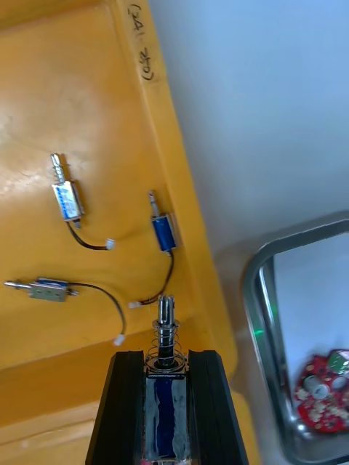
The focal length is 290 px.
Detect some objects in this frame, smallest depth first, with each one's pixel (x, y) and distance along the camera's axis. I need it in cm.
yellow plastic tray: [85, 81], 21.7 cm
silver metal tray: [301, 445], 29.7 cm

